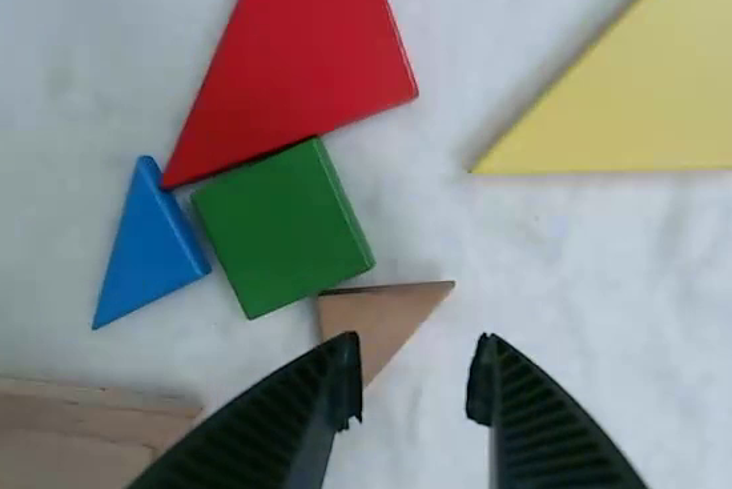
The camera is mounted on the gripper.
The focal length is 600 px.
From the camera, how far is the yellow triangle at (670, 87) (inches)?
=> ~5.5 inches
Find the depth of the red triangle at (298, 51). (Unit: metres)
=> ~0.146 metres
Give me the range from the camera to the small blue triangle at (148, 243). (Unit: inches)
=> ~6.1 inches
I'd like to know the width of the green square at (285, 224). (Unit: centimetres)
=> ~3.7 centimetres
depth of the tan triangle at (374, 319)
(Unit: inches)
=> ~6.2 inches
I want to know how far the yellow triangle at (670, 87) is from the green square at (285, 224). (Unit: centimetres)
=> ~9.7 centimetres
